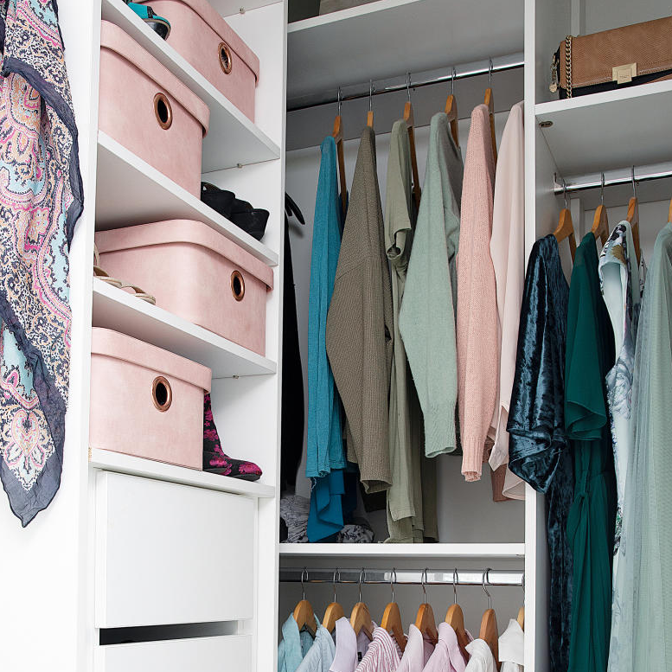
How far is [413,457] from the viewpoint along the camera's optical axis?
6.07ft

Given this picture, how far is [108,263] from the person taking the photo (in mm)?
1564

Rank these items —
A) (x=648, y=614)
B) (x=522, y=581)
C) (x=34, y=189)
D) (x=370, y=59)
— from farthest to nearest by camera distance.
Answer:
(x=370, y=59)
(x=522, y=581)
(x=648, y=614)
(x=34, y=189)

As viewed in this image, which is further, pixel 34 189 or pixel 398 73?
pixel 398 73

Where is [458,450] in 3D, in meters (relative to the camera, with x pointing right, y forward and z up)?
(0.27, 2.01, -0.26)

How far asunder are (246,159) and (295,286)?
27.0 inches

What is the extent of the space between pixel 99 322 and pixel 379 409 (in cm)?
62

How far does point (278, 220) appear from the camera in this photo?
6.04 feet

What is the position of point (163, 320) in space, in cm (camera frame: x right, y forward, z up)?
(-27, 141, 2)

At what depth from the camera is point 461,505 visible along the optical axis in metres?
2.24

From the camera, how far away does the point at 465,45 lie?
6.92ft

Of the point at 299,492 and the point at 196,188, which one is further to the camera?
the point at 299,492

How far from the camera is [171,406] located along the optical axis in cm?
140

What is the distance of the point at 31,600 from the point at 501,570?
46.0 inches

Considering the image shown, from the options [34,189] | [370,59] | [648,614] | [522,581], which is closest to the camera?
[34,189]

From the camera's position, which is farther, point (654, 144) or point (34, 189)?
point (654, 144)

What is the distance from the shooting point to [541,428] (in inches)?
63.6

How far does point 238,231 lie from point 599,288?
73 centimetres

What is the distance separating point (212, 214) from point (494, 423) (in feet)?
2.18

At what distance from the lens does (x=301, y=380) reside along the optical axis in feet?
7.03

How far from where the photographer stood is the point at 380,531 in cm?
229

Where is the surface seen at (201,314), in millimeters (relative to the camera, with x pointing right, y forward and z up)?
(-231, 1537, 37)

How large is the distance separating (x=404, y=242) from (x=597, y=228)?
42 centimetres
